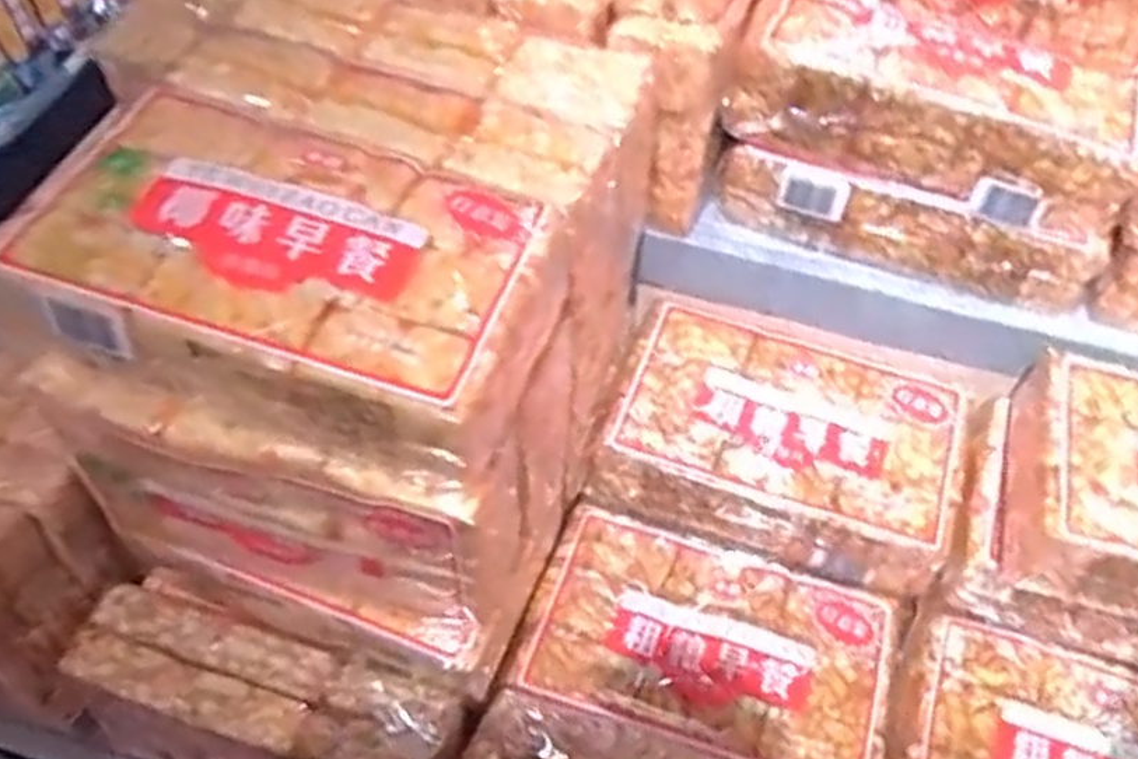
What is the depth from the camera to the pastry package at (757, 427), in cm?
66.6
